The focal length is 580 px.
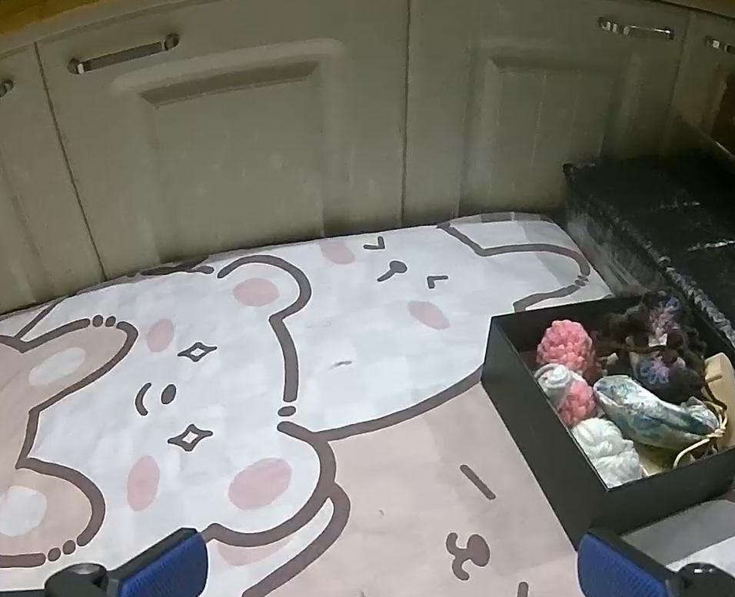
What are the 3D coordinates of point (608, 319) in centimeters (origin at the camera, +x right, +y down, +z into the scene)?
(20.9, 1.3, 47.1)

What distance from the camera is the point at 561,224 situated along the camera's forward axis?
0.69 m

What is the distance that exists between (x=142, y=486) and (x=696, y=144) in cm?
74.2

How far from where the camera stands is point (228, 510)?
380mm

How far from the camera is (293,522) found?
0.37 m

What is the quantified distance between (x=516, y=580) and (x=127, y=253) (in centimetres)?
51.0

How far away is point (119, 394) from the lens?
479 millimetres

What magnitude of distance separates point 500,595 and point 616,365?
0.20 meters

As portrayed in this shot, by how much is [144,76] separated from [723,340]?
22.49 inches

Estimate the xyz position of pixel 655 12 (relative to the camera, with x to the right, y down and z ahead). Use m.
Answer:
(0.322, -0.351, 0.554)

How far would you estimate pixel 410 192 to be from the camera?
65.1cm

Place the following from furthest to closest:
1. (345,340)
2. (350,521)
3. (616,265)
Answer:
1. (616,265)
2. (345,340)
3. (350,521)

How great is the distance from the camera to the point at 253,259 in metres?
0.62

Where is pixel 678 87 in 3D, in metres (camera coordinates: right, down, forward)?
(0.386, -0.288, 0.627)

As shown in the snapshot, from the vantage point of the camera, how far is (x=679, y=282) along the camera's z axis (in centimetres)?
48.4

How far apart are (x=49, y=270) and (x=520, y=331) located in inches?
19.81

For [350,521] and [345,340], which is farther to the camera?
[345,340]

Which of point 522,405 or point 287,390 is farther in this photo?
point 287,390

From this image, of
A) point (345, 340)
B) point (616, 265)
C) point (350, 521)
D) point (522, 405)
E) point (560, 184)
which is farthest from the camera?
point (560, 184)

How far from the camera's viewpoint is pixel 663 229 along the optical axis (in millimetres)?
537

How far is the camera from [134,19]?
45.1 cm

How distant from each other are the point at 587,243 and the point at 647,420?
0.32 meters
